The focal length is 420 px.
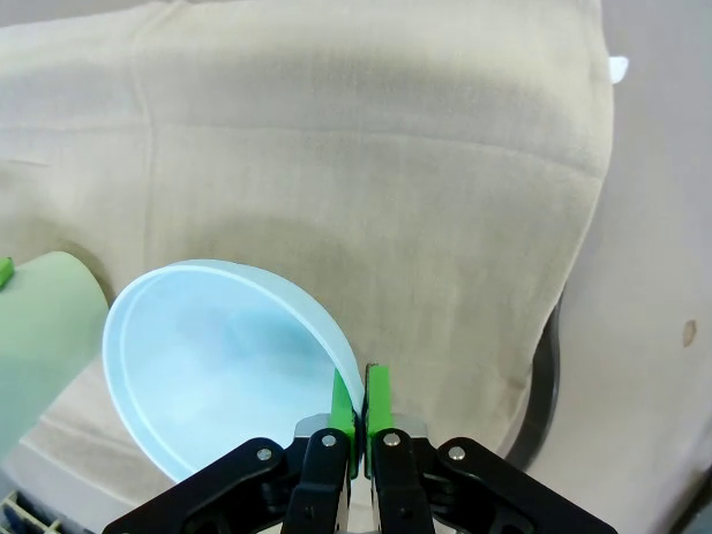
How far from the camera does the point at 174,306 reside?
15.5 centimetres

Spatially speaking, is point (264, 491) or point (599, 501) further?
point (599, 501)

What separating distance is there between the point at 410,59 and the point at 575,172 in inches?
3.03

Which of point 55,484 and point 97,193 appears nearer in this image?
point 97,193

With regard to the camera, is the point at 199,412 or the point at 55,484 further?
the point at 55,484

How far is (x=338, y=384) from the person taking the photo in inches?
5.16

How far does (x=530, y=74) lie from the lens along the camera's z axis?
144 millimetres

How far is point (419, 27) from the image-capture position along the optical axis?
0.505 ft

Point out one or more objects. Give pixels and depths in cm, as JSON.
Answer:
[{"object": "bowl", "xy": [214, 359], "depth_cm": 16.8}]

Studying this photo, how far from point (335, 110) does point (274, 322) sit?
8.8 cm

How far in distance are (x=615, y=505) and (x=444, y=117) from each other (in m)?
0.271

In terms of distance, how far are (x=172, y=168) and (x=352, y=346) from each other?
122 mm

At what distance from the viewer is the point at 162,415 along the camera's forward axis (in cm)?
16.6

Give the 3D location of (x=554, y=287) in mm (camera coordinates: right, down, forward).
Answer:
(81, 8, 158)

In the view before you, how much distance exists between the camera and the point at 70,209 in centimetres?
20.3

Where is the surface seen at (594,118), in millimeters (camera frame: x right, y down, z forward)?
(92, -58, 136)

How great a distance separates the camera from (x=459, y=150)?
15.5 centimetres

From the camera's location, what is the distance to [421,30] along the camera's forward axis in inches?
6.04
